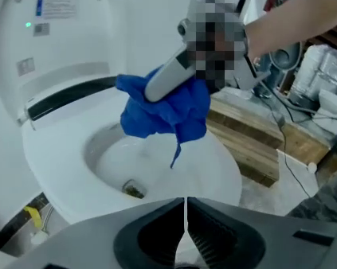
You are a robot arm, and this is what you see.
**Question:** Is it the cloth at 168,109 or the spot at 153,206 that's farther from the camera?
**Answer:** cloth at 168,109

**Question:** Which is the closer of the two, the spot at 224,70 or the spot at 280,173?
**Answer:** spot at 224,70

**Question:** Depth reading at the spot at 105,44 in centimetres?
**Answer:** 40.8

**Question:** Work out how far the spot at 230,112 is from the camera's viewpoint. Answer in centimetres.
**Answer:** 97.1

**Question:** How far apart, point to point, are the cloth at 168,109 and the spot at 230,112 in centimetres?
**Answer:** 100.1

**Question:** what is distance between the spot at 153,206 and the spot at 224,70
Answer in centimetres.
**Answer:** 16.7

**Question:** distance from camera to the spot at 277,121 in centimetres?
**Answer:** 86.9

**Question:** For this image, determine the depth of the spot at 284,110. Answer in centimetres.
**Answer:** 95.5

